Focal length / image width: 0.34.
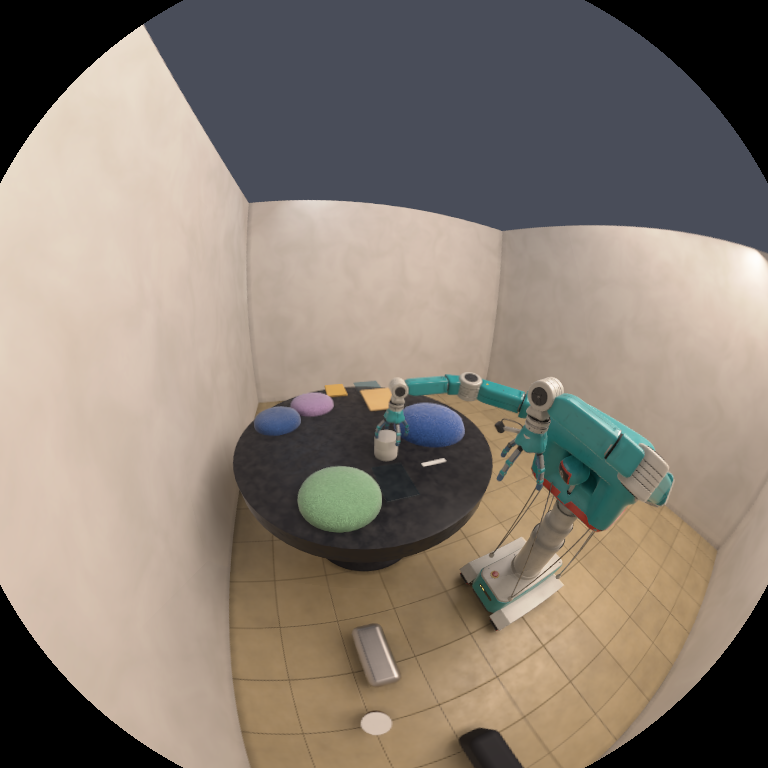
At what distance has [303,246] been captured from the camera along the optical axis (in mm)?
2572

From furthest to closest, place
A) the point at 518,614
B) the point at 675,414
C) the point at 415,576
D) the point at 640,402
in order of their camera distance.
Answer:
1. the point at 640,402
2. the point at 675,414
3. the point at 415,576
4. the point at 518,614

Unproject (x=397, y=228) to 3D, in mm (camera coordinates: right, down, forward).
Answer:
(165, -1901, 2803)

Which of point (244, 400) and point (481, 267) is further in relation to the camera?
point (481, 267)

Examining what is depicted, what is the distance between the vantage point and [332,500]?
2.521 feet

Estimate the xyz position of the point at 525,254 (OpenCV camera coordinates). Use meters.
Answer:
(1.934, -1.770, 2.903)

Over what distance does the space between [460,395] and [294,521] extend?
30.45 inches

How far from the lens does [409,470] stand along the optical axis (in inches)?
40.21

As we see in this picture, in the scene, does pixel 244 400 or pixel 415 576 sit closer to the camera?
pixel 415 576

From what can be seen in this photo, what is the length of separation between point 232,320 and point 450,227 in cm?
287.3

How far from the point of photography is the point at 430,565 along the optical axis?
1257 mm

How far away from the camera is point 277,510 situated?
2.535 ft

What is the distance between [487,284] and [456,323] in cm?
79.5

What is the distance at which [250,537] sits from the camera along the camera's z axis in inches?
52.19

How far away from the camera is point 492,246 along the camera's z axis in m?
3.255

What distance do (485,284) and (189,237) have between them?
11.868 feet

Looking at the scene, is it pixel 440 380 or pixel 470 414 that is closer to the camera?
pixel 440 380

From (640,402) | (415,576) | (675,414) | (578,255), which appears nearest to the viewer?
(415,576)

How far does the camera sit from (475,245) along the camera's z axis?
3.177 metres

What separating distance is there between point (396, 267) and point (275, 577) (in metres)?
3.249

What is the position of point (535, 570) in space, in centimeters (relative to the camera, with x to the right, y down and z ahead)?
(71.3, 87.8, 86.2)

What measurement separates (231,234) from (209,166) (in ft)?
2.697

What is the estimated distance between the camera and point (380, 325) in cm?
322.2
